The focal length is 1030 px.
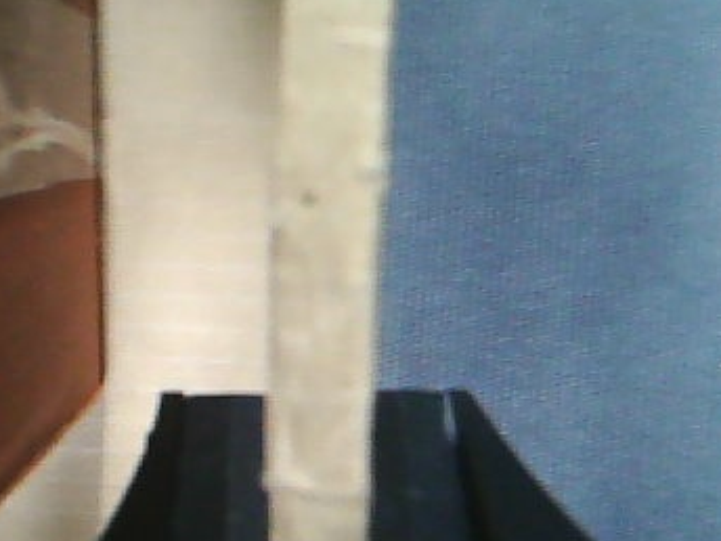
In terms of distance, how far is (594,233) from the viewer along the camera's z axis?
295 millimetres

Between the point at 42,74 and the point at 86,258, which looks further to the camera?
the point at 86,258

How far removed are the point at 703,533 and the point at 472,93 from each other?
13.9 cm

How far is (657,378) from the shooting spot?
29.9cm

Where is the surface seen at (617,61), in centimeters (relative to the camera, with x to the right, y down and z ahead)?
(7.2, -5.8, 29.0)

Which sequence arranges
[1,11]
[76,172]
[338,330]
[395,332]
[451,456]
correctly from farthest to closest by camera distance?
[395,332] > [76,172] > [1,11] > [451,456] > [338,330]

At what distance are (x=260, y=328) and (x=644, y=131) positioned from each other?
0.12 metres

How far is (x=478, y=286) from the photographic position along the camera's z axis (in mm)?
292

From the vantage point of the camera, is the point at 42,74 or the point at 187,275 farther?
the point at 187,275

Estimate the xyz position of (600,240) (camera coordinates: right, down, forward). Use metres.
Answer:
(0.067, -0.009, 0.295)

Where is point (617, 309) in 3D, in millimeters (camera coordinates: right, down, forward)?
(72, 11, 298)

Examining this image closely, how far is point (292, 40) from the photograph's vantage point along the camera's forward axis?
7.2cm

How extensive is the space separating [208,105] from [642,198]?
125 millimetres

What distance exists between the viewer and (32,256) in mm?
174

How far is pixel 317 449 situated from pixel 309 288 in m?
0.01

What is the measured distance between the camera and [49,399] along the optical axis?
0.19 m

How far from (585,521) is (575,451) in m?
0.02

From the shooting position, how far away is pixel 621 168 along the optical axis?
29.4cm

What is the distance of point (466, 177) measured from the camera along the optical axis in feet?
0.94

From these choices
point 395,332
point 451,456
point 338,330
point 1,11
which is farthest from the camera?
point 395,332

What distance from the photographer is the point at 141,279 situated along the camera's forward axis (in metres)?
0.25

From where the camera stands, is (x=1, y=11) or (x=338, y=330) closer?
(x=338, y=330)

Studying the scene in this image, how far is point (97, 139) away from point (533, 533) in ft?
0.59
